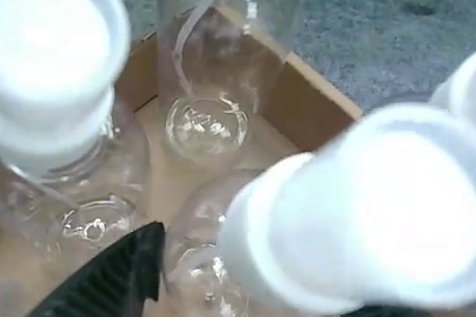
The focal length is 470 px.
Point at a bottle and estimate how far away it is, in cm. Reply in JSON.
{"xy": [227, 8], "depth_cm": 11.8}
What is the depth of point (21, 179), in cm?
9.1
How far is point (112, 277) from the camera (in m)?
0.097
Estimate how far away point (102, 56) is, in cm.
5.6
